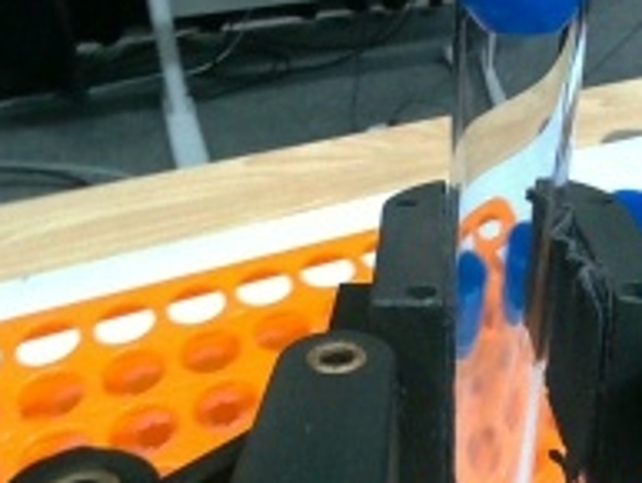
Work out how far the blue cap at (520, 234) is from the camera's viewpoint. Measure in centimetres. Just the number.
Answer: 7.3
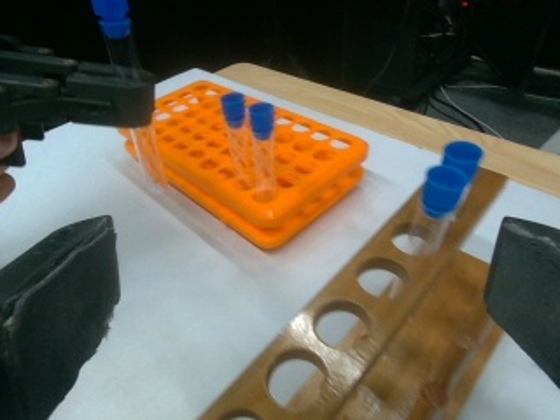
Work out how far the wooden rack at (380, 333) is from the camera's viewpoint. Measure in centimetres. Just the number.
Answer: 15.2
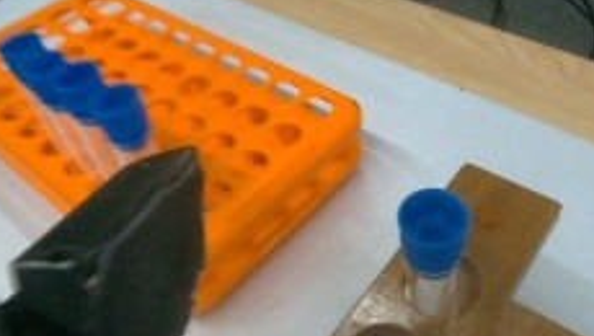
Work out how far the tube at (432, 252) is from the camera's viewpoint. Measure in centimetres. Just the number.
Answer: 12.3
